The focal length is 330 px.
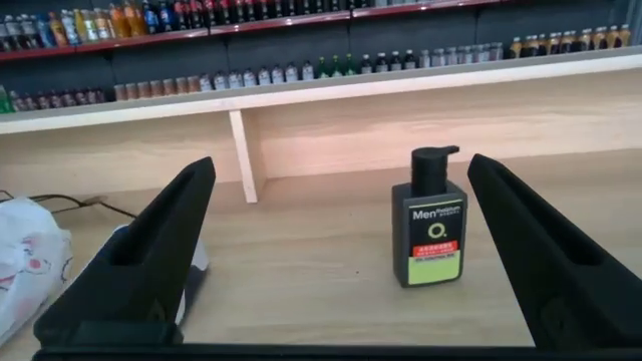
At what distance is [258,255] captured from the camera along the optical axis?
45.8cm

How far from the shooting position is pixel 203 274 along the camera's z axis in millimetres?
428

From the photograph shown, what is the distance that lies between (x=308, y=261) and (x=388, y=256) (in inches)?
4.17

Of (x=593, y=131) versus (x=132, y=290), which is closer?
(x=132, y=290)

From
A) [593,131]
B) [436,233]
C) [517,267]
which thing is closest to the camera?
[517,267]

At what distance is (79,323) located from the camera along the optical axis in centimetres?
6.1

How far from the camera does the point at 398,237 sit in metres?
0.339

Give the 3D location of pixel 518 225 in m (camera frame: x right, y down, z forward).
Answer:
(0.056, 0.012, 0.091)

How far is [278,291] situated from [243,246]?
0.383ft

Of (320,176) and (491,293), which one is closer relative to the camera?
(491,293)

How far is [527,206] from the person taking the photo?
95 mm

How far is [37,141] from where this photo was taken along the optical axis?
653 millimetres

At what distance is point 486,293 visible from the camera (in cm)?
35.0

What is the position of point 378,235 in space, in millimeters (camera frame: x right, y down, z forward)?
(85, 78, 470)

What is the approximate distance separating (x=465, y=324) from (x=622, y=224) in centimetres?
31.2

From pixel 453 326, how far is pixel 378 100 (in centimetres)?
40.9

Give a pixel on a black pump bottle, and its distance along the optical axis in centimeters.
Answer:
(431, 232), 32.8 centimeters

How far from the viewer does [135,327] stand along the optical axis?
0.198 feet
